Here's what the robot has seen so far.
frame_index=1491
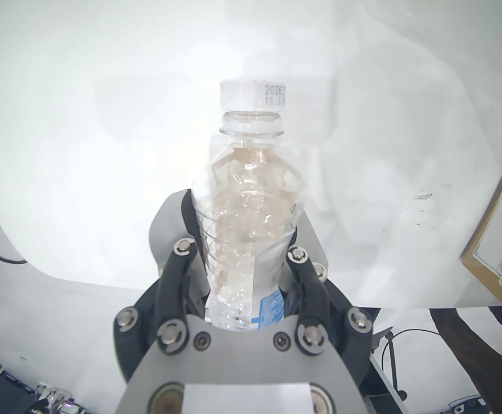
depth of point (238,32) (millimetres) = 112
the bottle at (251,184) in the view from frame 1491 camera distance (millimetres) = 89
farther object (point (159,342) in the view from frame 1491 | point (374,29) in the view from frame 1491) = point (374,29) in the view from frame 1491
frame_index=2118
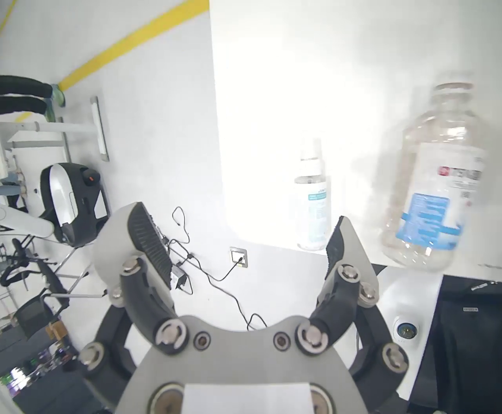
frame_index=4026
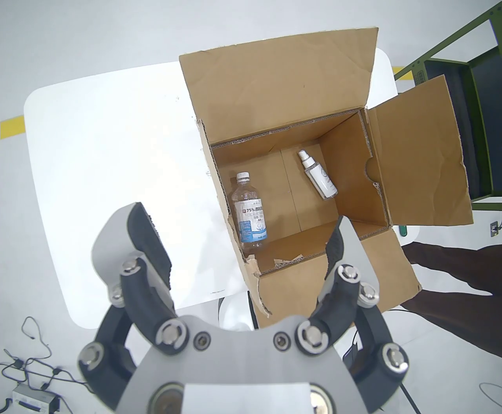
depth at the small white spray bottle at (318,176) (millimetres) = 467
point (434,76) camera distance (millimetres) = 783
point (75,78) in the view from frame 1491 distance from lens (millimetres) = 123
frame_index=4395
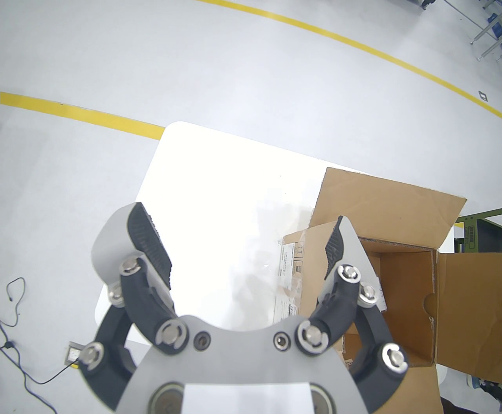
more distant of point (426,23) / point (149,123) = point (426,23)
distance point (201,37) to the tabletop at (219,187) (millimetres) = 1678
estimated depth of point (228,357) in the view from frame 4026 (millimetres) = 54
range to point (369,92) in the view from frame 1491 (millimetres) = 120
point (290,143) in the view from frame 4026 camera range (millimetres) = 455
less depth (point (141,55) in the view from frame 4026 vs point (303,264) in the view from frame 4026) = point (303,264) in the view from frame 4026
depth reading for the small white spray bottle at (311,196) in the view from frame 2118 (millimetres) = 232
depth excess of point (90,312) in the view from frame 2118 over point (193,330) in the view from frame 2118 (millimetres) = 2386
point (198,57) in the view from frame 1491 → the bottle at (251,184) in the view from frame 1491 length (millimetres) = 98
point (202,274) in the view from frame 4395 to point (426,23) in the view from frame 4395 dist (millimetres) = 3722
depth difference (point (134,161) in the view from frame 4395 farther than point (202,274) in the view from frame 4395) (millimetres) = 692
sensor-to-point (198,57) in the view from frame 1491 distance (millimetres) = 118
